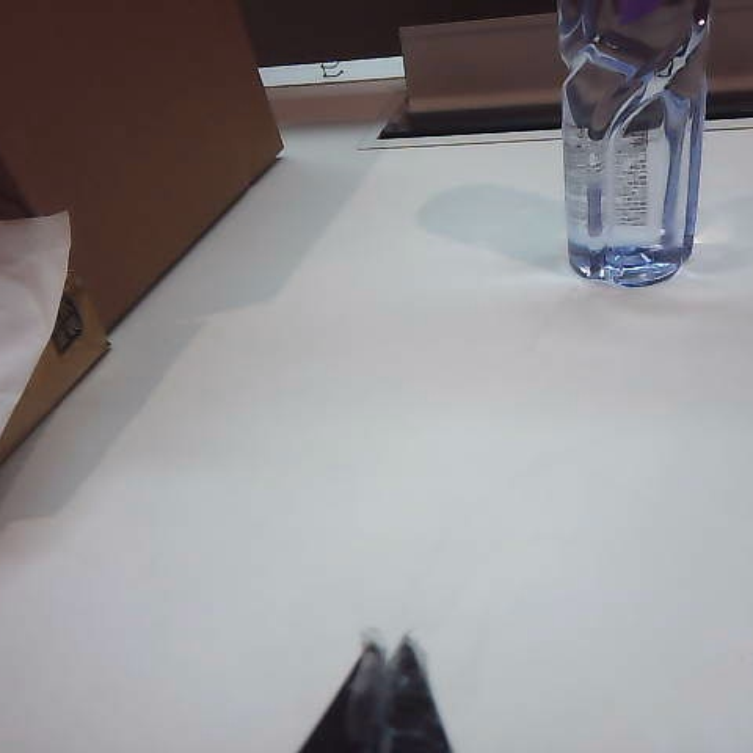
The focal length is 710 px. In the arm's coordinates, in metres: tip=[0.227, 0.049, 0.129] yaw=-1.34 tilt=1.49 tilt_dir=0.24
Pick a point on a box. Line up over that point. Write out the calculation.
Box: pixel (109, 141)
Spot straight below the gripper: below the picture
Gap right in the picture ≈ -0.183 m
Gap up in the picture ≈ 0.313 m
Picture right, in the arm's axes = (cos(yaw), sin(yaw)) = (cos(-1.34), sin(-1.34)) = (0.229, -0.973)
Picture up, in the arm's axes = (-sin(yaw), cos(yaw)) = (0.973, 0.229)
Move = gap right × picture right + gap up × picture up = -0.183 × (0.229, -0.973) + 0.313 × (0.973, 0.229) = (0.263, 0.250) m
New position = tip + move = (0.227, 0.049) + (0.263, 0.250) = (0.490, 0.299) m
Length of the move = √(0.263² + 0.250²) = 0.363 m
Already lined up (within 0.02 m)? 0.363 ≥ 0.02, so no
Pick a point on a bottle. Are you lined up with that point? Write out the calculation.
Bottle: pixel (628, 141)
Spot straight below the gripper: below the picture
Gap right in the picture ≈ 0.074 m
Gap up in the picture ≈ 0.252 m
Picture right, in the arm's axes = (cos(yaw), sin(yaw)) = (cos(-1.34), sin(-1.34)) = (0.229, -0.973)
Picture up, in the arm's axes = (-sin(yaw), cos(yaw)) = (0.973, 0.229)
Move = gap right × picture right + gap up × picture up = 0.074 × (0.229, -0.973) + 0.252 × (0.973, 0.229) = (0.262, -0.014) m
New position = tip + move = (0.227, 0.049) + (0.262, -0.014) = (0.489, 0.035) m
Length of the move = √(0.262² + (-0.014)²) = 0.262 m
Lined up (within 0.02 m)? 0.262 ≥ 0.02, so no
